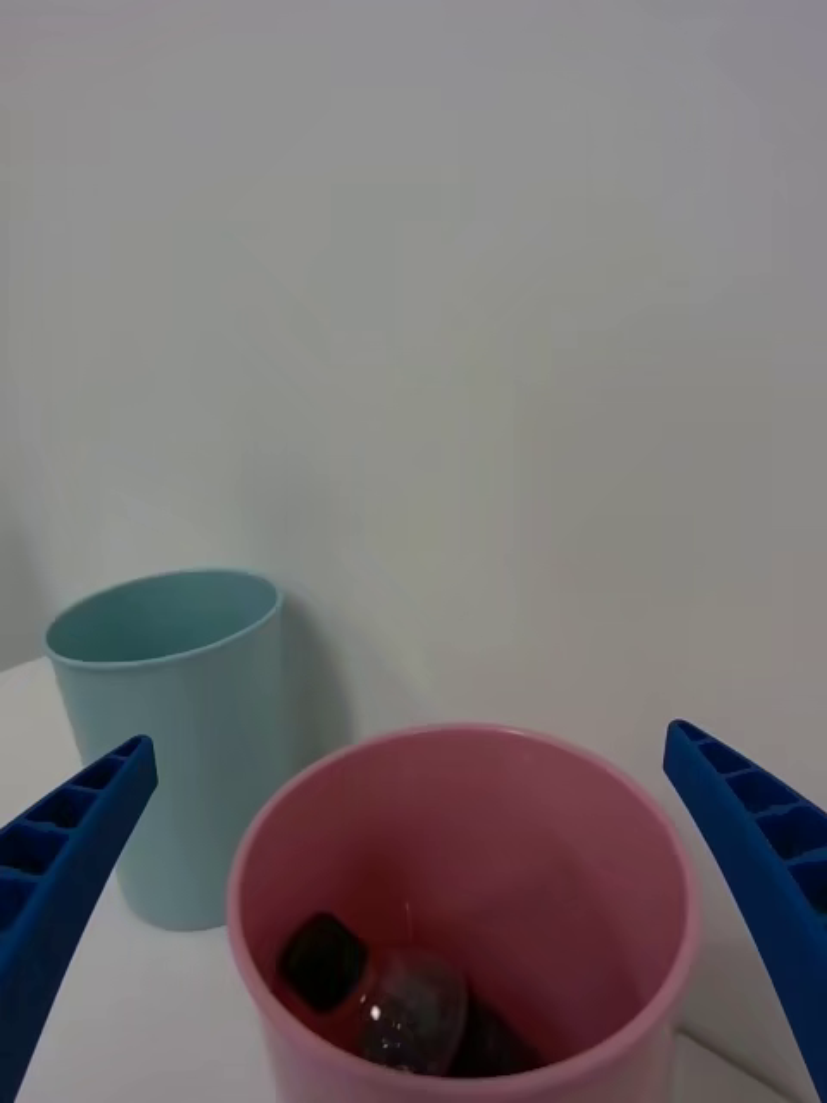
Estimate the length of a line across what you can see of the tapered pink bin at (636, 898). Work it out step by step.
Actual span ≈ 15.3 cm
Opposite edges: (230, 914), (696, 914)
Span in the image = 696 - 230 = 466 px
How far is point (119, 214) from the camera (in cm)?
55.8
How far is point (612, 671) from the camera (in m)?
0.369
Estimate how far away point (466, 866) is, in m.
0.342
